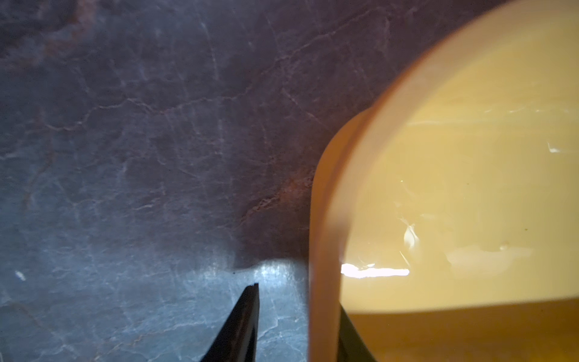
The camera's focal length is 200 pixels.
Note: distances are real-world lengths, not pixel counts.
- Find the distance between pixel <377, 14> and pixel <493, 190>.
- About 4.0 inches.
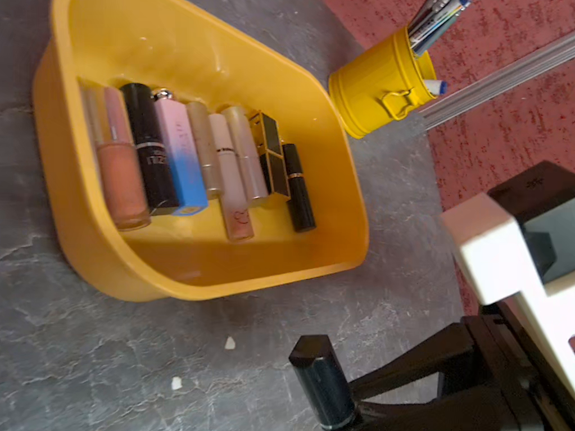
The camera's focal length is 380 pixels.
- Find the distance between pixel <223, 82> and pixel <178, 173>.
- About 3.4 inches.
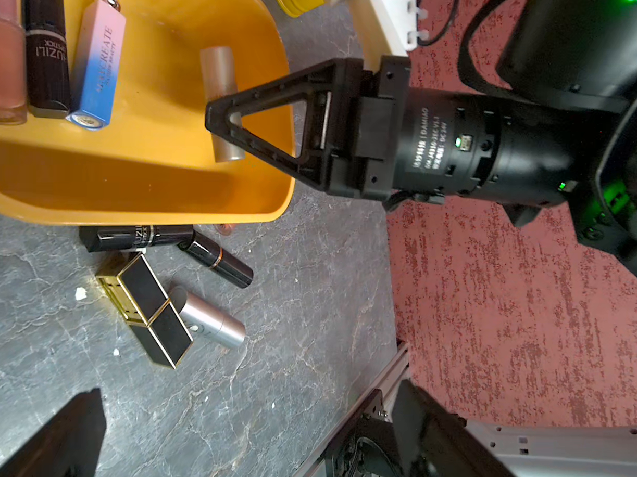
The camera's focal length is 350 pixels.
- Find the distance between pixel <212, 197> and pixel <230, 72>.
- About 4.4 inches.
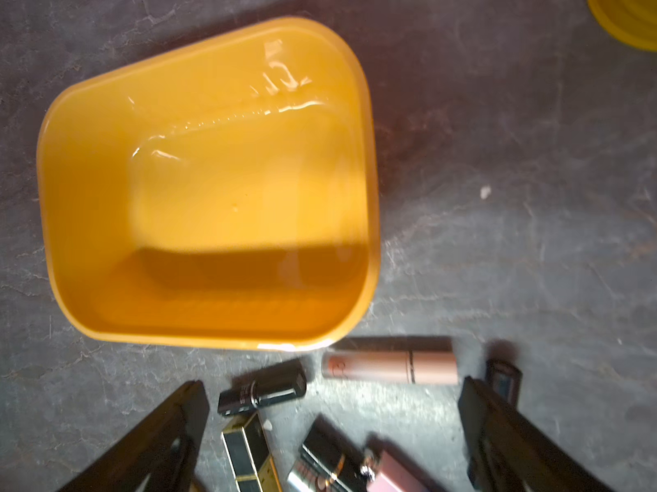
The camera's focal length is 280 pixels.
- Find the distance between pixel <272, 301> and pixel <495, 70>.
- About 8.3 inches.
